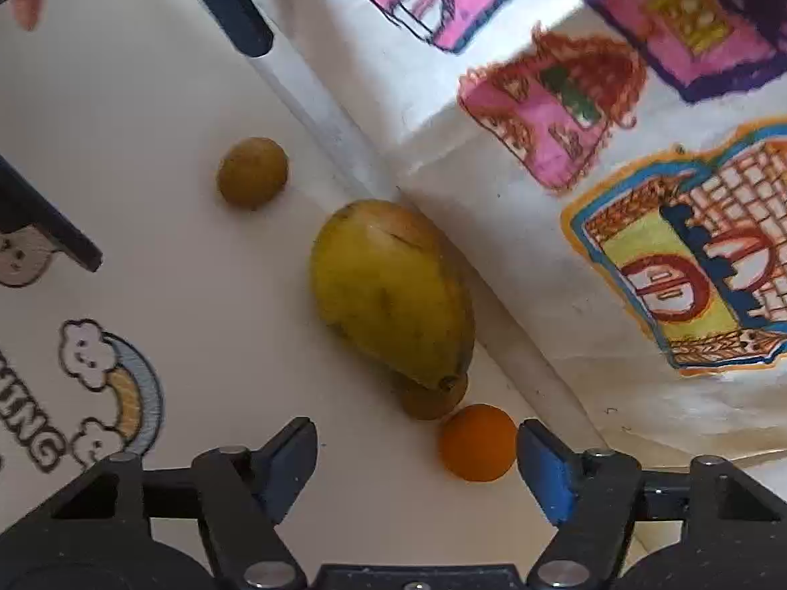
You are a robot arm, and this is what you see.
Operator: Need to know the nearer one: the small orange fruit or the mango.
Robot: The mango
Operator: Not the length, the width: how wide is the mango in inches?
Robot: 2.6 inches
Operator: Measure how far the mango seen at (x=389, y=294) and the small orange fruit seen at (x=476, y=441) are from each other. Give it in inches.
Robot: 3.0 inches
